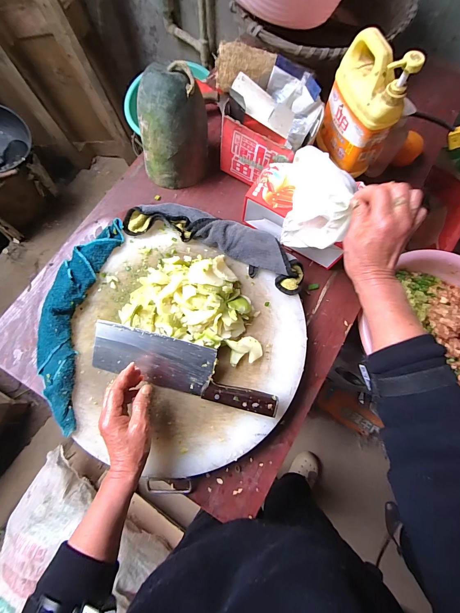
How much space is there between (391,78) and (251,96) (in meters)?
0.233

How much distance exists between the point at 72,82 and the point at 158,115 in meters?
1.327

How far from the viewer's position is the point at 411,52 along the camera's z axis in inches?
16.17

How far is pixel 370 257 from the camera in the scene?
34.8cm

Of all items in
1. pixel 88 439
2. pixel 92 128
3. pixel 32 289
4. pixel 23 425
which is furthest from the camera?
pixel 92 128

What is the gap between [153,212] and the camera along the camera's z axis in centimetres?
54.8

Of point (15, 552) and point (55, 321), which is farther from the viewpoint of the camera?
point (15, 552)

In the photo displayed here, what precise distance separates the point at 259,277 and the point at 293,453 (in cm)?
114.4

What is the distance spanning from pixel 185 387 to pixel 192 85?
1.660 feet

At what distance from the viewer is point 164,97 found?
0.494m

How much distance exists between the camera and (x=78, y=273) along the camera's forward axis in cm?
52.0

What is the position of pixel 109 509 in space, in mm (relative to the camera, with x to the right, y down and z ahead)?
(-149, 251, 352)

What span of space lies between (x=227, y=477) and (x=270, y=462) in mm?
80

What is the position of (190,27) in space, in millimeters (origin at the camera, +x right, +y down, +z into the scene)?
(-152, -1060, 1078)

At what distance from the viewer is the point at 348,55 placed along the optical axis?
0.505 meters

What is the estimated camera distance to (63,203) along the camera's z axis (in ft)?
5.647

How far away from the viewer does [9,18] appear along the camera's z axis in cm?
115.7

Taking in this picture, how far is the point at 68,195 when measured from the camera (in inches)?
67.85

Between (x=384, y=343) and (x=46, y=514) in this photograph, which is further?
(x=46, y=514)

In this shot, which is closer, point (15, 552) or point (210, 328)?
point (210, 328)

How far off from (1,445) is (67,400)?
46.86 inches

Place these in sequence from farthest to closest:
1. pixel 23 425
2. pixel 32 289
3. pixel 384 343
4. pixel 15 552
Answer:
pixel 23 425, pixel 15 552, pixel 32 289, pixel 384 343

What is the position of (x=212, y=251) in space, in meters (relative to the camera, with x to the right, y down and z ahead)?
(-0.035, -0.109, 0.559)
